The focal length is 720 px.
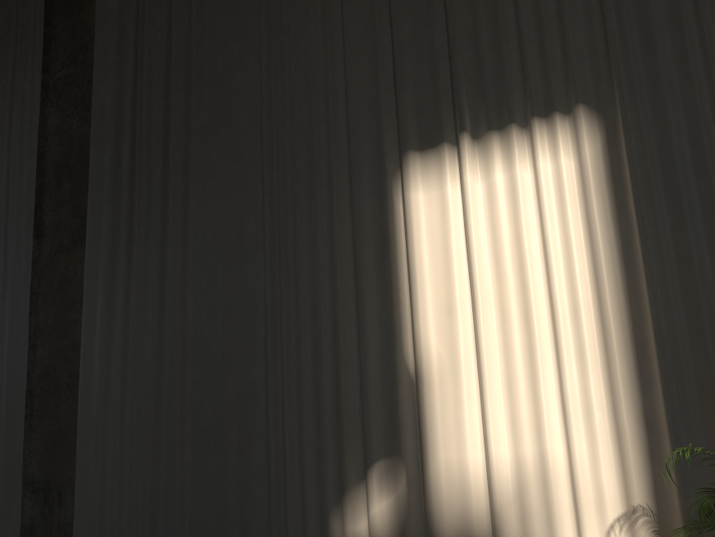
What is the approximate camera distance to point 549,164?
6.40 metres

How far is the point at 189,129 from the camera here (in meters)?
8.46

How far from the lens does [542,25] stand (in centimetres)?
677

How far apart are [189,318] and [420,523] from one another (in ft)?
11.0

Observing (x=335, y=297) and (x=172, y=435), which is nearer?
(x=335, y=297)

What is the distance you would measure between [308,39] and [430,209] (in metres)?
2.52

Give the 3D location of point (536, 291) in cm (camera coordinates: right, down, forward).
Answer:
(151, 20, 612)

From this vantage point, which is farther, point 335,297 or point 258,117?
point 258,117

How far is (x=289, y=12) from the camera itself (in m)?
8.20

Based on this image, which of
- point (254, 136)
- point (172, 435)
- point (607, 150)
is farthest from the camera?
point (254, 136)

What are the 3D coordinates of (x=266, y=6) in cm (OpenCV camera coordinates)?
(-101, -288, 836)

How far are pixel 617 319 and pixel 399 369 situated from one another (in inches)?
74.6

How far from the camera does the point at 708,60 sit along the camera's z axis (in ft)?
19.7

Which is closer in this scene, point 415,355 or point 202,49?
point 415,355

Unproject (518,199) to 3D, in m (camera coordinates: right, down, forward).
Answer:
(1.40, -0.59, 6.39)

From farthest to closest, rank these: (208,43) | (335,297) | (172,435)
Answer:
(208,43) → (172,435) → (335,297)

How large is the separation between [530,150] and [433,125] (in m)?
0.99

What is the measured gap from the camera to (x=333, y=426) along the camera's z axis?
6.61 meters

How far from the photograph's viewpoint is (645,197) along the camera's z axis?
235 inches

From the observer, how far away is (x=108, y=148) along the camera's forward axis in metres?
8.95

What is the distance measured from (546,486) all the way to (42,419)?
6.07m

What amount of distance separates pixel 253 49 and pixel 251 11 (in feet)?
1.64

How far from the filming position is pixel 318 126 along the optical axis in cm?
761
